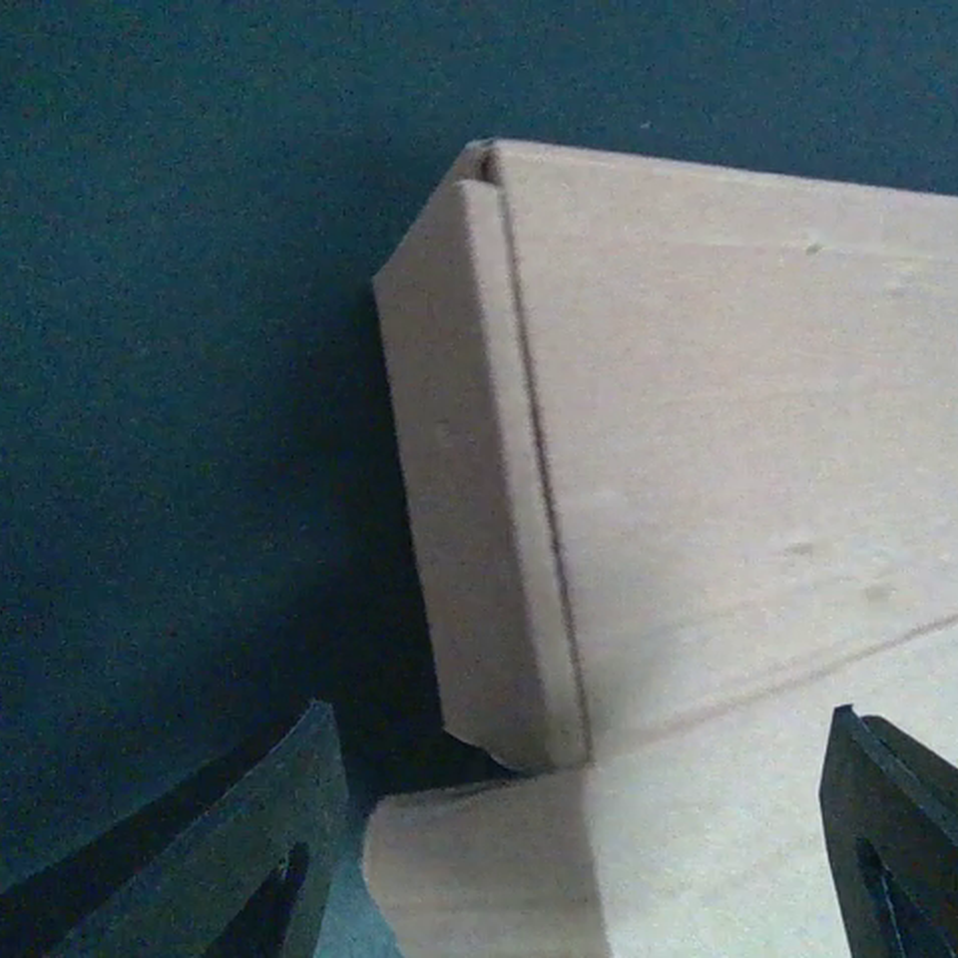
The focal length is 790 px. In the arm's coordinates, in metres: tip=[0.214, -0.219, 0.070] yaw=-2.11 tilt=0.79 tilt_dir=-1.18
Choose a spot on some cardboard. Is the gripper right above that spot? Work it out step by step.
Cardboard: pixel (777, 519)
Where the gripper would land: (510, 733)
Offset right in the image ~ 0.047 m
Offset up in the image ~ 0.033 m
Image right, in the arm's axes = (cos(yaw), sin(yaw)) = (cos(-2.11), sin(-2.11)) = (-0.513, -0.858)
Image up, in the arm's axes = (-sin(yaw), cos(yaw)) = (0.858, -0.513)
Move = offset right * image right + offset up * image up = 0.047 * (-0.513, -0.858) + 0.033 * (0.858, -0.513) = (0.004, -0.057) m
Goal = tip + move = (0.214, -0.219) + (0.004, -0.057) = (0.218, -0.276) m
Distance to move = sqrt(0.004**2 + (-0.057)**2) = 0.057 m
Lined up (within 0.02 m)? 0.057 >= 0.02, so no
